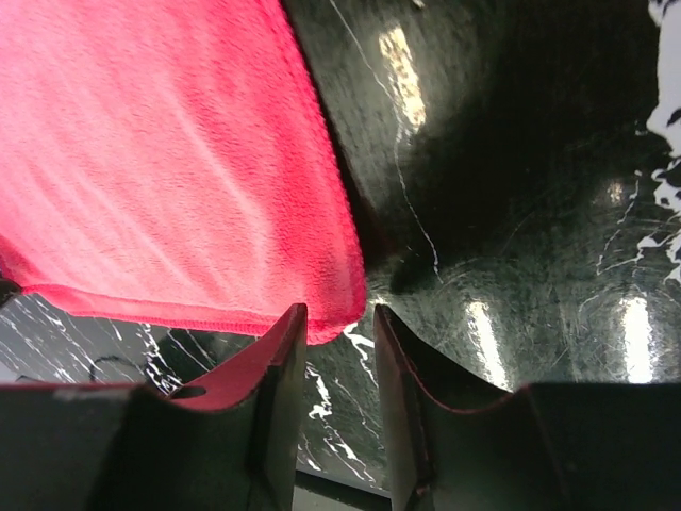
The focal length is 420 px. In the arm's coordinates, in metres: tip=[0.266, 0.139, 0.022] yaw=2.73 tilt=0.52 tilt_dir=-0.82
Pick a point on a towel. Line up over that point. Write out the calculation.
Towel: pixel (173, 194)
Spot straight below the gripper: (350, 299)
Offset right in the picture ≈ -0.077 m
Offset up in the picture ≈ 0.027 m
Picture right, in the arm's axes = (cos(yaw), sin(yaw)) = (cos(2.73), sin(2.73)) = (-0.916, 0.400)
Picture up, in the arm's axes = (-sin(yaw), cos(yaw)) = (-0.400, -0.916)
Move = offset right · picture right + offset up · picture up = -0.077 · (-0.916, 0.400) + 0.027 · (-0.400, -0.916) = (0.060, -0.056) m
New position = tip + move = (0.266, 0.139) + (0.060, -0.056) = (0.326, 0.083) m
Distance to move = √(0.060² + (-0.056)²) = 0.082 m
Lined up already (within 0.02 m)? 0.082 ≥ 0.02, so no
